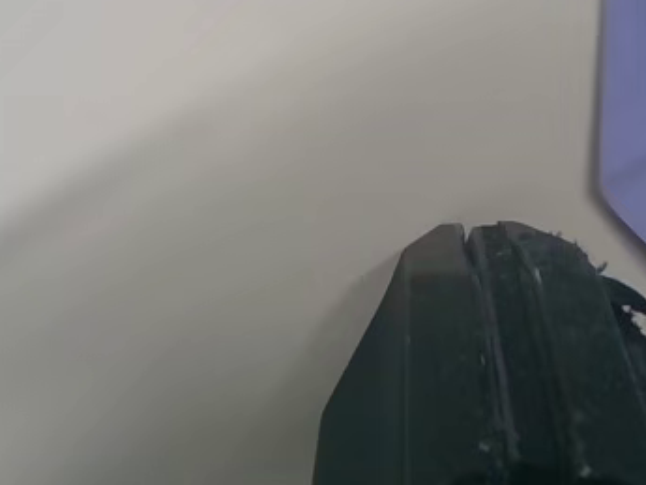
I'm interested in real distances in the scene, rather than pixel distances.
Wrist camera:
The Euclidean distance from the spot at pixel (349, 227) to the spot at pixel (246, 302) measures 18 millimeters.
distance from the spot at pixel (221, 352) to the spot at pixel (47, 208) is roughly 32 millimeters
The camera's distance to the spot at pixel (609, 362) comes out to 62 millimeters.
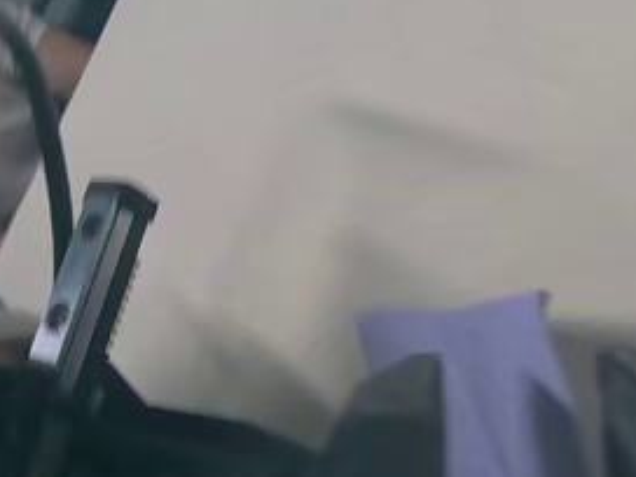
The Euclidean distance from the spot at pixel (302, 155) to the spot at pixel (389, 291) measures 86 millimeters.
distance from the spot at pixel (531, 410) to the spot at pixel (309, 263) is roughly 132 millimeters
The camera's distance to the spot at pixel (389, 291) comes out to 206 millimeters.
